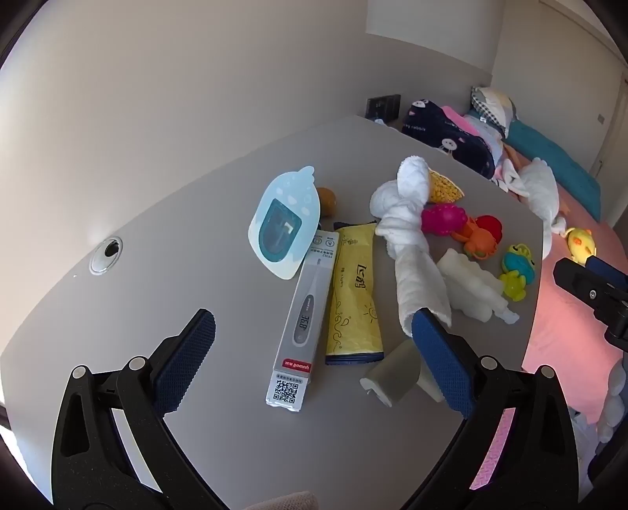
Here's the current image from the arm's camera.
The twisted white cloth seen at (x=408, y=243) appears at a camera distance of 8.6 in.
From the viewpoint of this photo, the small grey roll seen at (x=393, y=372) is 5.9 in away.
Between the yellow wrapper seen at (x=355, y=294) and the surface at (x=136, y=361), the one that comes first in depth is the surface at (x=136, y=361).
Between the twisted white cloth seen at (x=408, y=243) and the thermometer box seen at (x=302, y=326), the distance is 4.9 in.
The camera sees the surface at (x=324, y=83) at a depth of 15.5 in.
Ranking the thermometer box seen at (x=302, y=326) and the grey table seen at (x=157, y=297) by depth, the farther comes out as the grey table.
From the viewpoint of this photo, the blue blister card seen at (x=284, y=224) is 8.6 in away.
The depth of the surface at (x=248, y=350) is 7.3 in.
